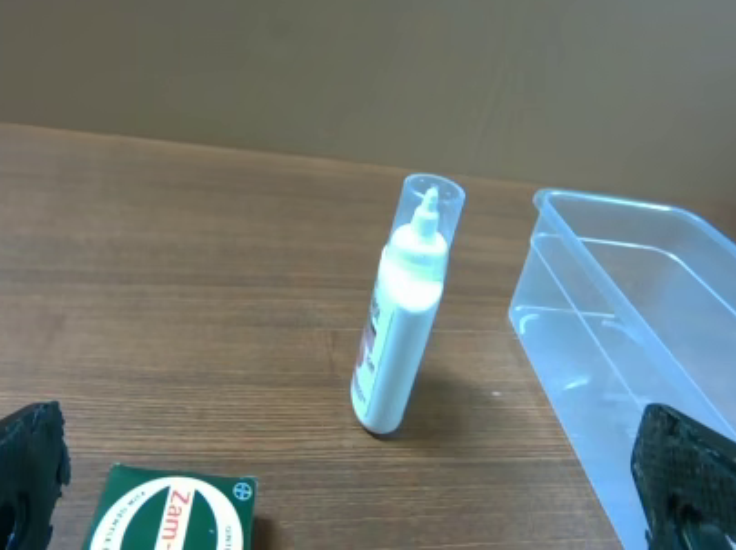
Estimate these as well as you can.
Suppose a toss meant for the green pack hit the white bottle at x=415, y=256 instead. Did it go wide to the right or left of the target, as seen by the camera?
a) left
b) right

b

A caption banner slides in from one edge of the photo. From which edge, bottom or top, must it come to cover the white bottle at x=415, y=256 before the green pack?
a) bottom
b) top

b

If I want to set a napkin beside the white bottle at x=415, y=256 on the side facing the green pack, which side of the white bottle at x=415, y=256 is that in the image, right or left?
a) right
b) left

b

With a dark bar growing down from the image's top, would the white bottle at x=415, y=256 stay uncovered longer than the green pack?
a) yes
b) no

b

